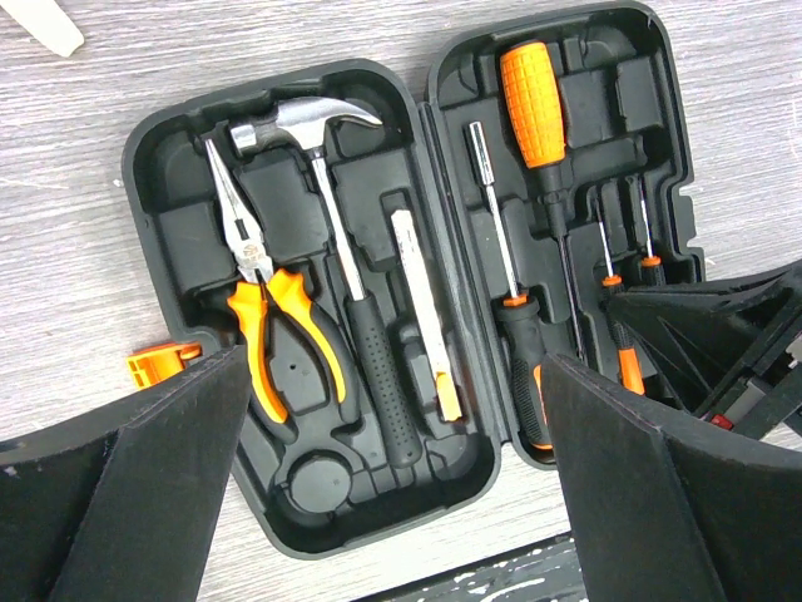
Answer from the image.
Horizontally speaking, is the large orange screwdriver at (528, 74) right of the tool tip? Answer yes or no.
Yes
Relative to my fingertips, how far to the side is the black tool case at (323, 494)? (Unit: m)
Around 0.042 metres left.
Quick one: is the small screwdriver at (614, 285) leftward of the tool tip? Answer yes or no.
No
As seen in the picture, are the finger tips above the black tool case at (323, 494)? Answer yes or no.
Yes.
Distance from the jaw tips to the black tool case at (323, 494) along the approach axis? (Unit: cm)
I'd say 1.1 centimetres.
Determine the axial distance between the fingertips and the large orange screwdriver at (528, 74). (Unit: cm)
Roughly 17.6 centimetres ahead of the tips.
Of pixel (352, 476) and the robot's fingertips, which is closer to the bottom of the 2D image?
Pixel (352, 476) is closer to the bottom edge than the robot's fingertips.
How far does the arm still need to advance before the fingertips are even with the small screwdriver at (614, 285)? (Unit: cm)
Still 11.5 centimetres.
